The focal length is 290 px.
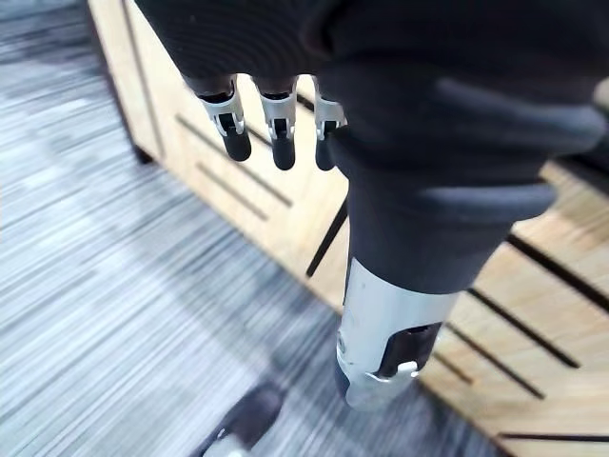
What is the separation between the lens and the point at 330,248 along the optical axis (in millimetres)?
543

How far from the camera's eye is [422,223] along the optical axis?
2.57 inches

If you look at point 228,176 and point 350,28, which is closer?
point 350,28

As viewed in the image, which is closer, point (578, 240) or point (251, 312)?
point (578, 240)

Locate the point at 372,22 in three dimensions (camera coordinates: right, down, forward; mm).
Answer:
(10, -35, 47)

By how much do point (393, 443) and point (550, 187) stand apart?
713mm

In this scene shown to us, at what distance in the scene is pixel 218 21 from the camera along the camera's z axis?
6.4 cm

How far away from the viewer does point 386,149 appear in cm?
6.0

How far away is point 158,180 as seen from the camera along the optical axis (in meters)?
0.792

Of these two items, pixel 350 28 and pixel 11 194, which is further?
pixel 11 194

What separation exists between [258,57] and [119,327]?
688 millimetres

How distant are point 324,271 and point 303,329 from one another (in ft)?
0.552

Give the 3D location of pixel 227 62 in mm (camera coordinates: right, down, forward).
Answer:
(-22, -46, 76)

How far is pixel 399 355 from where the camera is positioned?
0.100 m

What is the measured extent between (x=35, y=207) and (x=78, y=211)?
0.299 feet

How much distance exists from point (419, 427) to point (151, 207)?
0.830 metres

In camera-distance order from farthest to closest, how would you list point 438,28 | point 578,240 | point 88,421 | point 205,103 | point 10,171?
point 10,171
point 88,421
point 578,240
point 205,103
point 438,28

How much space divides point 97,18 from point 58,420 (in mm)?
761

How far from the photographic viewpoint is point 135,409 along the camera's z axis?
0.533m

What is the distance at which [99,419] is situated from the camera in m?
0.513

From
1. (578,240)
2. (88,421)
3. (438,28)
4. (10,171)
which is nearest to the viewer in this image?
(438,28)

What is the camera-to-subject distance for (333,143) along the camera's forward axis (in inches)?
2.76

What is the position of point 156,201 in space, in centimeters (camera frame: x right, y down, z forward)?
(-41.1, -9.5, 75.9)
